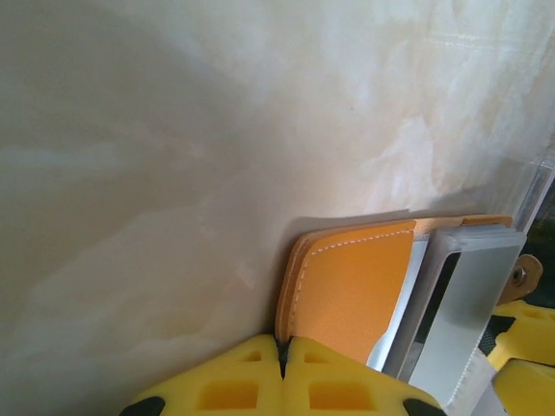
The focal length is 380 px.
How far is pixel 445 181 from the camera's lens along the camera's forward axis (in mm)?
135

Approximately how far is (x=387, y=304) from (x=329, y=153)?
65 millimetres

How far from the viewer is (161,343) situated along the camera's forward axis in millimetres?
69

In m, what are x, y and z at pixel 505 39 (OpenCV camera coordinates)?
(0.074, -0.055, 0.123)

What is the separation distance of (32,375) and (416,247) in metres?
0.11

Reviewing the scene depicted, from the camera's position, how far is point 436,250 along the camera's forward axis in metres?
0.13

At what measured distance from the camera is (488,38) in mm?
114

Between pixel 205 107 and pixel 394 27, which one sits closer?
pixel 205 107

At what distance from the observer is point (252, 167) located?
6.8cm

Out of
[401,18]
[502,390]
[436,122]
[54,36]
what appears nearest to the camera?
[54,36]

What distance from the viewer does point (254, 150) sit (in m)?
0.07

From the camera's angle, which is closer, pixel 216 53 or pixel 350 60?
pixel 216 53

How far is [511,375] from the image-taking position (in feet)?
0.45

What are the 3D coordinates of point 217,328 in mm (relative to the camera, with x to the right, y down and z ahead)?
(-13, 25, 79)

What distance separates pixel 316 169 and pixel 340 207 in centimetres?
1.6

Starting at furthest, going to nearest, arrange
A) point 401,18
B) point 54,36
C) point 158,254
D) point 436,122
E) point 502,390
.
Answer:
1. point 502,390
2. point 436,122
3. point 401,18
4. point 158,254
5. point 54,36

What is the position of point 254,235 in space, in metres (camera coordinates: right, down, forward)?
(-0.004, 0.006, 0.076)

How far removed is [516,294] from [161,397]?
20.4cm

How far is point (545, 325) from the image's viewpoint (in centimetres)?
17.1

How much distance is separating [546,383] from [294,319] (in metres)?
0.10

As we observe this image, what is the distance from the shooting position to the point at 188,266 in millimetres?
67

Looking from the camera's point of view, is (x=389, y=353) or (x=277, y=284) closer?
(x=277, y=284)

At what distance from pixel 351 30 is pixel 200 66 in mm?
34
